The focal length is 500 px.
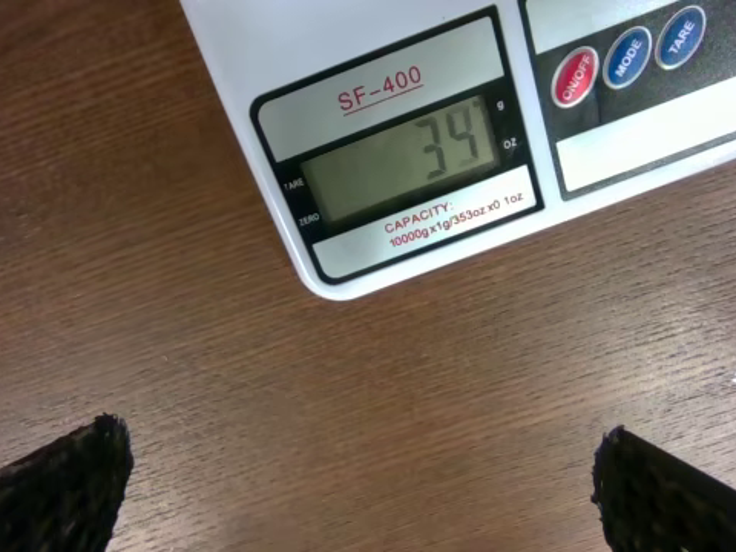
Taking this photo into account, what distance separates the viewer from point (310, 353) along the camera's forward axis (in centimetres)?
17.1

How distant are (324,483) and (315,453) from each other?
0.043 feet

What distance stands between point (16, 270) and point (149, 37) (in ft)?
0.285

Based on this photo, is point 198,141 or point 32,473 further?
point 198,141

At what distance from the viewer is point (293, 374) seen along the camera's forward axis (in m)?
0.172

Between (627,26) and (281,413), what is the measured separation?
0.158m

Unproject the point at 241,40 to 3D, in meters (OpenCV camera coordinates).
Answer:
(-0.032, -0.060, 0.126)

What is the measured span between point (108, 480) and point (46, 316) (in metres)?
0.101

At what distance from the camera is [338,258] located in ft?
0.481

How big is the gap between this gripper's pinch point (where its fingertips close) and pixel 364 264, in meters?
0.065

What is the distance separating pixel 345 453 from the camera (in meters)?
0.179

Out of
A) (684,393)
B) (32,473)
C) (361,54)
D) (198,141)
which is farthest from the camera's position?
(684,393)

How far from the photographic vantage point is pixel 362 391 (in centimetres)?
17.4

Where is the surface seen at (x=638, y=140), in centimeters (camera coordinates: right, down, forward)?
(7.7, -3.8, 14.0)

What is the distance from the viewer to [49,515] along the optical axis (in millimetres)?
74

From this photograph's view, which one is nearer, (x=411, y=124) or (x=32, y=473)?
(x=32, y=473)

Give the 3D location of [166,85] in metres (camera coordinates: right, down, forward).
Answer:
(-0.061, -0.058, 0.151)

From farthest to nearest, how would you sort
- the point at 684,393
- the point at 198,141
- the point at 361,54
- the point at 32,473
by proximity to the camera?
the point at 684,393, the point at 198,141, the point at 361,54, the point at 32,473

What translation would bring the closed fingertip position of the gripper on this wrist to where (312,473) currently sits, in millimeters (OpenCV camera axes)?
(-20, 38, 86)

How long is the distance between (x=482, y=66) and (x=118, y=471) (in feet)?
0.413

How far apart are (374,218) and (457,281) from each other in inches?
1.58

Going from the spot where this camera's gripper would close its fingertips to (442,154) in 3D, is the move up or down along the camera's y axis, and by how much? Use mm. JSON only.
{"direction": "up", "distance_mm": 68}

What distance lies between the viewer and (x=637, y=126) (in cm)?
13.9

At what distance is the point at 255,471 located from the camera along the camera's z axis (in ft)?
0.593

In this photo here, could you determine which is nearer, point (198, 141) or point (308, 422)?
point (198, 141)

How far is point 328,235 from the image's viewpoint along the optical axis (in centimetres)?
14.4

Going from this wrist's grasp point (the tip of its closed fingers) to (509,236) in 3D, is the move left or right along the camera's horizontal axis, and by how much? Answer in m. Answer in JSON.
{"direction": "right", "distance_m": 0.042}
